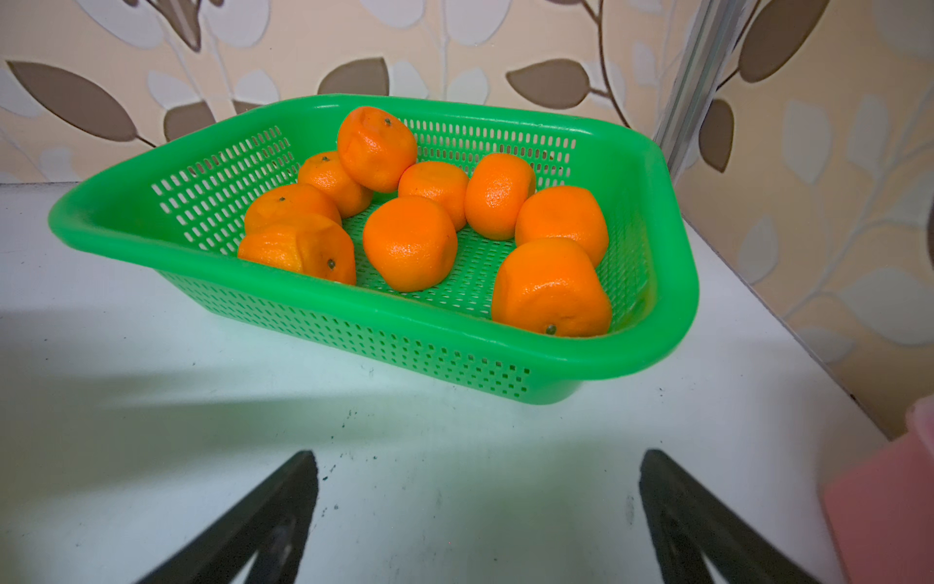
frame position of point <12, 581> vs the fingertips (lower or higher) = lower
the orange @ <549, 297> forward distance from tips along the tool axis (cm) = 10
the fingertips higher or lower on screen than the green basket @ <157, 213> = lower
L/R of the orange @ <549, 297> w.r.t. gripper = right
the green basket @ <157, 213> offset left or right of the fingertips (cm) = 24 left
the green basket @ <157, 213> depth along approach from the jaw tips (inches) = 7
